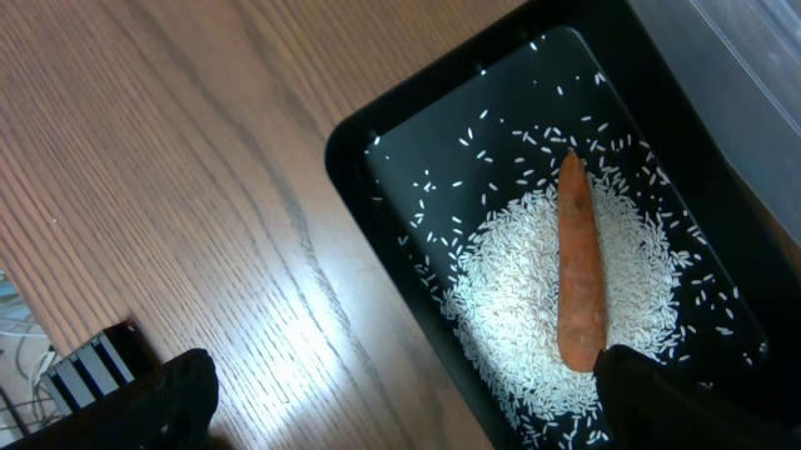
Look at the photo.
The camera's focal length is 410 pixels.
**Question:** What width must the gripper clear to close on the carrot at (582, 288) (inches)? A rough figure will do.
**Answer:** 1 inch.

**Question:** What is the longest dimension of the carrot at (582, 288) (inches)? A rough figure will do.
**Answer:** 5 inches.

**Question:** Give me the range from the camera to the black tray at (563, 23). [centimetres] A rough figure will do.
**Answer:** 25 centimetres.

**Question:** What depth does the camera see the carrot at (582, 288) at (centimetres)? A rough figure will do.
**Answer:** 23 centimetres.

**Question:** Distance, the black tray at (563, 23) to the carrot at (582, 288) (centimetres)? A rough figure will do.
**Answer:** 16 centimetres.

